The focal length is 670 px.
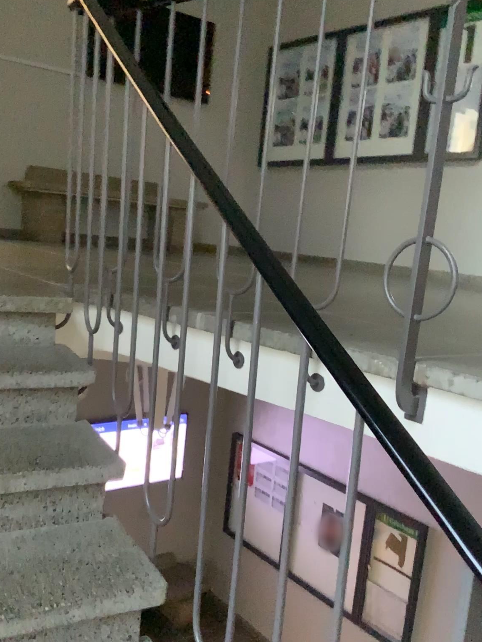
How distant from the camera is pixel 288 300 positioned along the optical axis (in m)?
1.15

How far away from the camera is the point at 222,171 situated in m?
1.91

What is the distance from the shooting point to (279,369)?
186 centimetres

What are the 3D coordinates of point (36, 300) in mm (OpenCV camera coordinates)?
(-638, -66, 2082)

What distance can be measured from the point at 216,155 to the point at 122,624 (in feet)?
4.00

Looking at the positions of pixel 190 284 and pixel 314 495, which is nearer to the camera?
pixel 314 495

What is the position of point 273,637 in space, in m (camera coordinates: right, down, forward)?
(0.05, 0.53, 1.12)

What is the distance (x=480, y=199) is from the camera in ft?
16.1

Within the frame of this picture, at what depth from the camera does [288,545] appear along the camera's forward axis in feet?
3.53

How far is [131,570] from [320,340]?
723 millimetres

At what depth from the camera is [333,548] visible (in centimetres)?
97

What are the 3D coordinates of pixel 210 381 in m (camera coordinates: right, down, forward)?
(-0.07, 0.14, 1.56)

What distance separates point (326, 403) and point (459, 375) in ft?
1.15

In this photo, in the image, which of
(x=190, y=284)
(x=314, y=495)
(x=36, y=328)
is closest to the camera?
(x=314, y=495)

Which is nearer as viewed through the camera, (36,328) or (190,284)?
(36,328)

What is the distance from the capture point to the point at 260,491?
1.19m

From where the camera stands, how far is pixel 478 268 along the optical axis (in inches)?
191

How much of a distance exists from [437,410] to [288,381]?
0.44 metres

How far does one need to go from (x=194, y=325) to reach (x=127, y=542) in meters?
0.71

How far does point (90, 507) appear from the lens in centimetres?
164

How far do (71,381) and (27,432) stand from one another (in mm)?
205

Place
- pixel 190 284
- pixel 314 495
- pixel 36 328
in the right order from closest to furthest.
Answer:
pixel 314 495 < pixel 36 328 < pixel 190 284
